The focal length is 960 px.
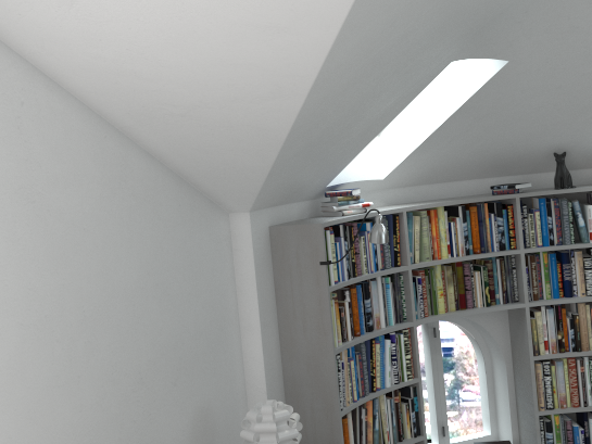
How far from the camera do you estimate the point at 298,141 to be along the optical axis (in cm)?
480

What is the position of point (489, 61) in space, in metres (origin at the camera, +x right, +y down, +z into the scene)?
(1.18, -0.99, 6.00)

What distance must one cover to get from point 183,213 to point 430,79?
1.64m

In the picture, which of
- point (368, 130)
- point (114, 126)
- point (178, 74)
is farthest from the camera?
point (368, 130)

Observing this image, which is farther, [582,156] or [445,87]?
[582,156]

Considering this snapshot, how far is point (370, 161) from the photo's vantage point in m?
6.63

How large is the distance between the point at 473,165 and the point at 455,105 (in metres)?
0.87

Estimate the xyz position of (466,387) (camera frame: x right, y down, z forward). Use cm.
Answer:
(462, 449, 2697)

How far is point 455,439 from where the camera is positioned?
16105 mm

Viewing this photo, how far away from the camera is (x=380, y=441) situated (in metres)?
6.44

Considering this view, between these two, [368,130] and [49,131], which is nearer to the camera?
[49,131]

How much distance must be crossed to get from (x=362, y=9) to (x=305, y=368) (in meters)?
2.93

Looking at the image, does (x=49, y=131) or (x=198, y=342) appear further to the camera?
(x=198, y=342)

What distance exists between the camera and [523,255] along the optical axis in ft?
22.7

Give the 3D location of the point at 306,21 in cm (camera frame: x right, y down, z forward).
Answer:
(4, -73, 350)

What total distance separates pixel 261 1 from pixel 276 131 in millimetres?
1165

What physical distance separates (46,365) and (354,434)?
2.82 m

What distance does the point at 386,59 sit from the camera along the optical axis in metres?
4.44

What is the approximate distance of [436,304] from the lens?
6772 mm

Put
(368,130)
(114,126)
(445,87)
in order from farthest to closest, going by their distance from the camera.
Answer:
(445,87)
(368,130)
(114,126)

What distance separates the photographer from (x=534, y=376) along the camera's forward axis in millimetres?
6976

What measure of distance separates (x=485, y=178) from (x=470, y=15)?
2558mm

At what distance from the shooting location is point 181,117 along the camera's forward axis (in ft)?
14.4
